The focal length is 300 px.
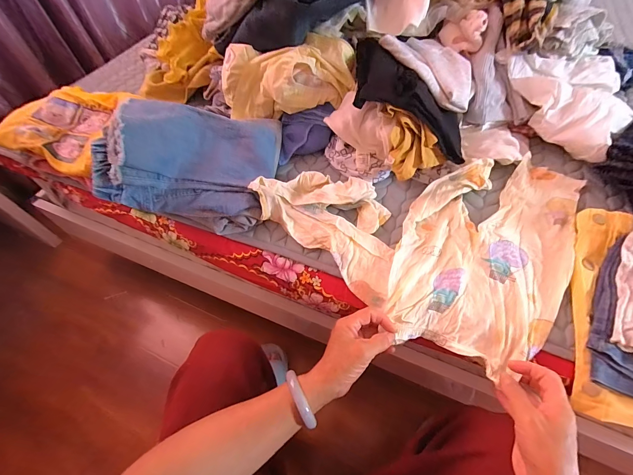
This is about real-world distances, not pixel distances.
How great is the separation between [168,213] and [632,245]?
2.345ft

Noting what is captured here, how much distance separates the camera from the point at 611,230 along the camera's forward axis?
0.443 meters

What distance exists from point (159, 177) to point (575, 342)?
0.659 m

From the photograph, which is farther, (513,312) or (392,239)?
(392,239)

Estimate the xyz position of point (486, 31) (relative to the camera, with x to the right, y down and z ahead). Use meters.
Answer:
(0.314, -0.379, 0.560)

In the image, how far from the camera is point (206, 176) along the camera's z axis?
53.4 centimetres

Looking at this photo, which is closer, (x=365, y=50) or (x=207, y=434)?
(x=207, y=434)

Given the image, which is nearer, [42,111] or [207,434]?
[207,434]

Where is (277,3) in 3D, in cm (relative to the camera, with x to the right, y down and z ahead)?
(-6.4, -38.5, 49.9)

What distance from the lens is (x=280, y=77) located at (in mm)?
524

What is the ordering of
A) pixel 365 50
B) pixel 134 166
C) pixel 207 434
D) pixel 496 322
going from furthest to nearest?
pixel 365 50, pixel 134 166, pixel 496 322, pixel 207 434

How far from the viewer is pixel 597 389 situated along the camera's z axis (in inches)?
14.56

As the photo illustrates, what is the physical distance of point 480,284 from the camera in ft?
1.410

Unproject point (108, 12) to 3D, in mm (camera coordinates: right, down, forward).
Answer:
(-1034, -1122, 1512)

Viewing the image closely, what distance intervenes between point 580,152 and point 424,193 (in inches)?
11.20

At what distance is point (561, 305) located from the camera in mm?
416

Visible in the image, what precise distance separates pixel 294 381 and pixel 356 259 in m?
0.192

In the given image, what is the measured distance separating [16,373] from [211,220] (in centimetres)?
102.0

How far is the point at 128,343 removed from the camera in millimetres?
1270

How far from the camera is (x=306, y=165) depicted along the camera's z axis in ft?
1.990

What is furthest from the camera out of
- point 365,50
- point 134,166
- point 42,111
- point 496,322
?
point 42,111

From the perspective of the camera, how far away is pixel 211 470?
0.332 meters

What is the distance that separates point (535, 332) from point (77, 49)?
1976mm
